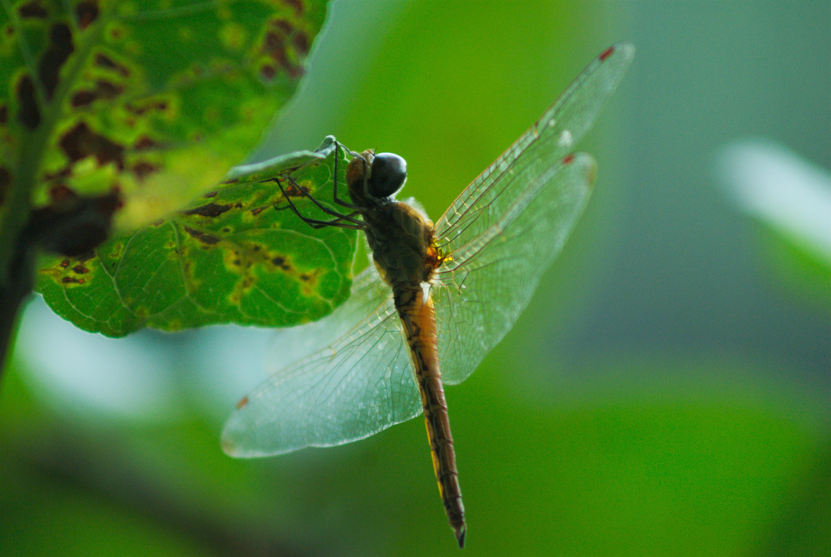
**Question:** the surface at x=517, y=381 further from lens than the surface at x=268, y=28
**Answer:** Yes.

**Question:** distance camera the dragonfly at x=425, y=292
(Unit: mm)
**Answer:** 109 millimetres.

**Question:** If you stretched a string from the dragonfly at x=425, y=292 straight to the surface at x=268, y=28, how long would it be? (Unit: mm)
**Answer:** 51 millimetres.

